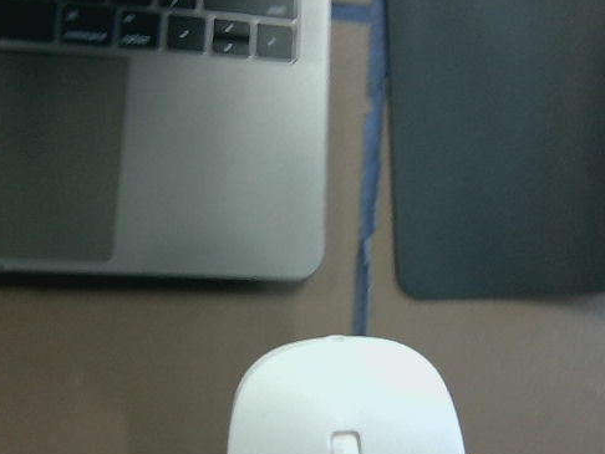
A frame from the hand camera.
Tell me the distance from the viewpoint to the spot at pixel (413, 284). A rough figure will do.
The spot at pixel (413, 284) has a depth from the camera of 10in.

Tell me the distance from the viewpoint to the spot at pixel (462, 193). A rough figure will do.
The spot at pixel (462, 193) has a depth from the camera of 10in.

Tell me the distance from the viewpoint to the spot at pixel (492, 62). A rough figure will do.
The spot at pixel (492, 62) has a depth from the camera of 11in.

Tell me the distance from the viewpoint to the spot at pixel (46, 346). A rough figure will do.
The spot at pixel (46, 346) has a depth from the camera of 8in.

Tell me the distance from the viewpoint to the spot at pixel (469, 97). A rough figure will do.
The spot at pixel (469, 97) has a depth from the camera of 10in.

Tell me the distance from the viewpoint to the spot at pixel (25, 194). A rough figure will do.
The spot at pixel (25, 194) has a depth from the camera of 8in.

